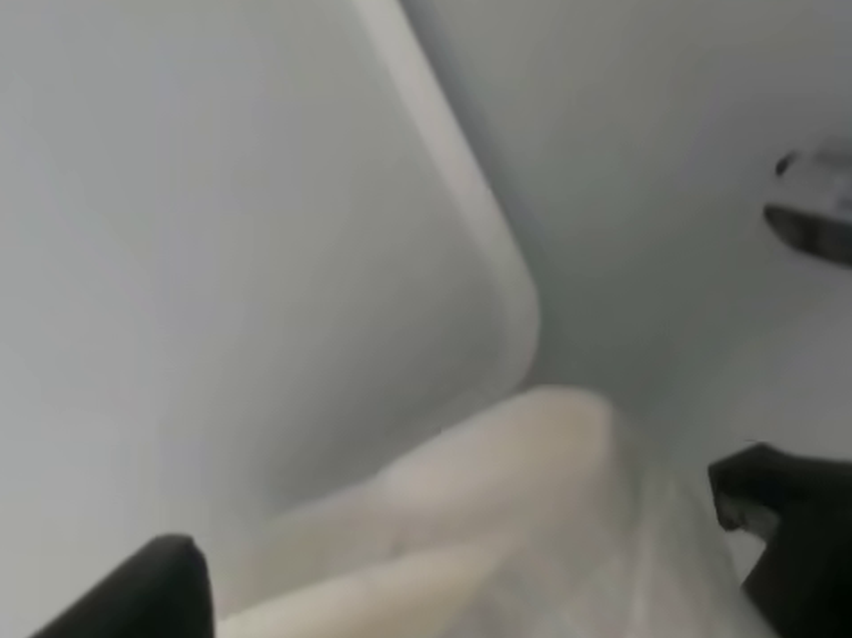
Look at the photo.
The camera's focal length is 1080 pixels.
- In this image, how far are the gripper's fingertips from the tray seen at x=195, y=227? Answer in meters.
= 0.210
